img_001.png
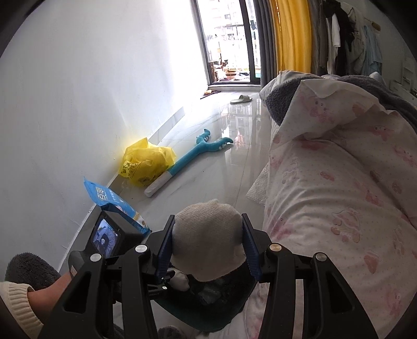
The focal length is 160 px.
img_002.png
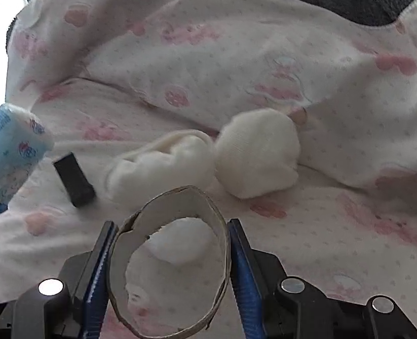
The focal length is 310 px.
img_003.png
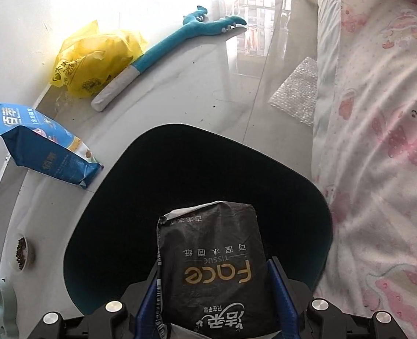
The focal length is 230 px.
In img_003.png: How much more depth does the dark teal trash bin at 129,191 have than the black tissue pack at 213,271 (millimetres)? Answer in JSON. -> {"result_mm": 146}
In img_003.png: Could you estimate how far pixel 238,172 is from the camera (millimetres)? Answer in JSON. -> {"result_mm": 227}
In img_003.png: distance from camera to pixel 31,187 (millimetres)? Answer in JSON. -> {"result_mm": 586}
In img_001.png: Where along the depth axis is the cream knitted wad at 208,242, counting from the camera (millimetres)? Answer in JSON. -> {"result_mm": 97}
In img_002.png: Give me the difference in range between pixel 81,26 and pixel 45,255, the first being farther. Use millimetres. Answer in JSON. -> {"result_mm": 137}
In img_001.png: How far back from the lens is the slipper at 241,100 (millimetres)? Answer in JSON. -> {"result_mm": 1574}
